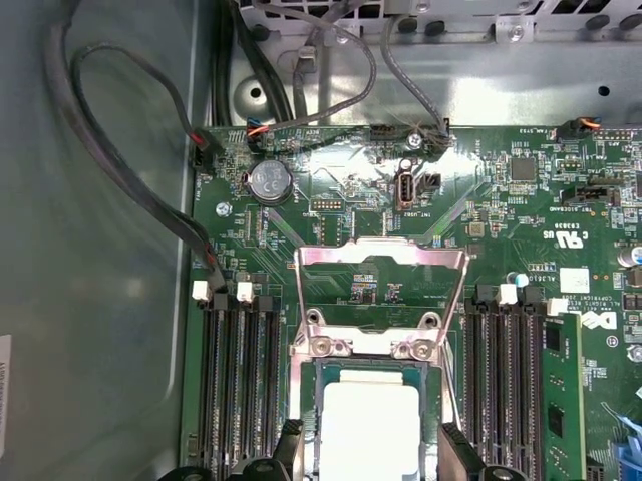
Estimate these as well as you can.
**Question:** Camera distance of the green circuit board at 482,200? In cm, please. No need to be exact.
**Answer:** 19 cm

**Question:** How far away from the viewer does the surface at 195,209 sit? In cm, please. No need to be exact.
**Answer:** 20 cm

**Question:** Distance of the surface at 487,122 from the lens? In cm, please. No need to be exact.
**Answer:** 21 cm

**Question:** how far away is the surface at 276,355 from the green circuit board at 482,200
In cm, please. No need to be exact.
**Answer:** 12 cm

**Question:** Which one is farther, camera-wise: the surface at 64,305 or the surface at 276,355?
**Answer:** the surface at 276,355

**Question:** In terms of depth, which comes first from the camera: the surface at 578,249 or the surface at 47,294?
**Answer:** the surface at 47,294

